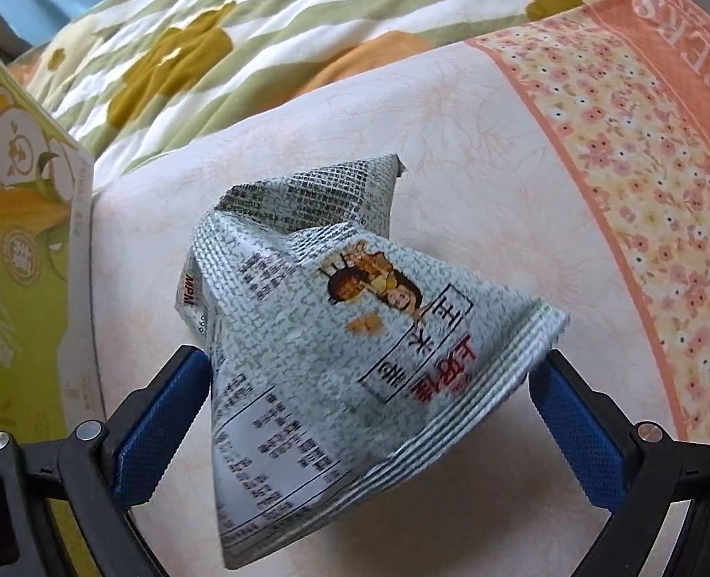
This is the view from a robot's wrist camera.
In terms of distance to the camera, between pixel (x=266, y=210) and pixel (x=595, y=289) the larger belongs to pixel (x=595, y=289).
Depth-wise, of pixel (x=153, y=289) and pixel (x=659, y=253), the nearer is pixel (x=659, y=253).
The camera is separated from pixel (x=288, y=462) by 3.2 inches.
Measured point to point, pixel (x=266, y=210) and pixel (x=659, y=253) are 6.7 inches apart.
